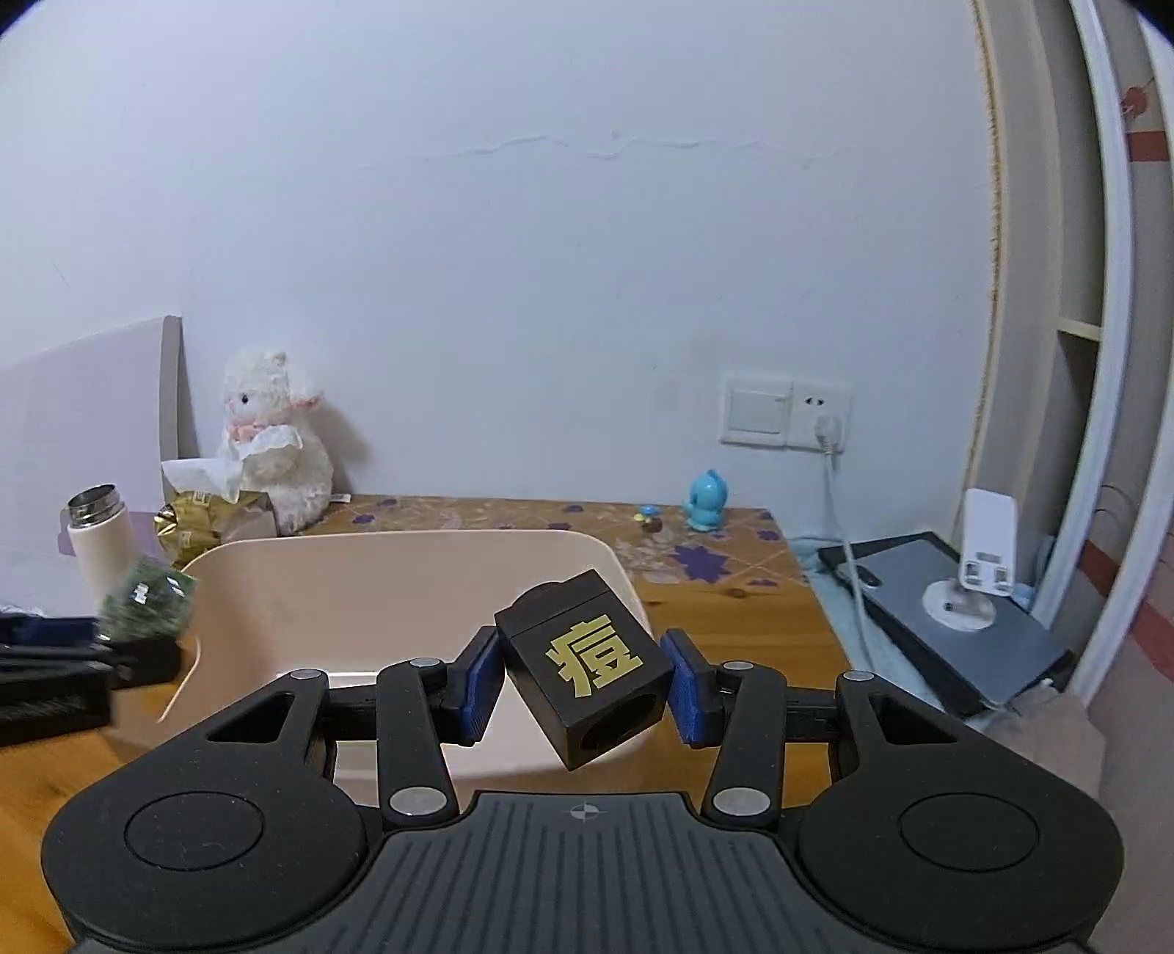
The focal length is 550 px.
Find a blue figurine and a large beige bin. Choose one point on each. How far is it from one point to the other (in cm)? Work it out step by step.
Blue figurine: at (706, 492), depth ≈ 61.1 cm
Large beige bin: at (348, 604), depth ≈ 36.6 cm
Offset across the image ≈ 32.1 cm
Depth offset = 61.1 - 36.6 = 24.5 cm
Total distance = √(offset across the image² + depth offset²) = √(32.1² + 24.5²) = 40.4 cm
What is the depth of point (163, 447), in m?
0.633
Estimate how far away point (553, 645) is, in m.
0.123
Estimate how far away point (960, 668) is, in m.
0.441
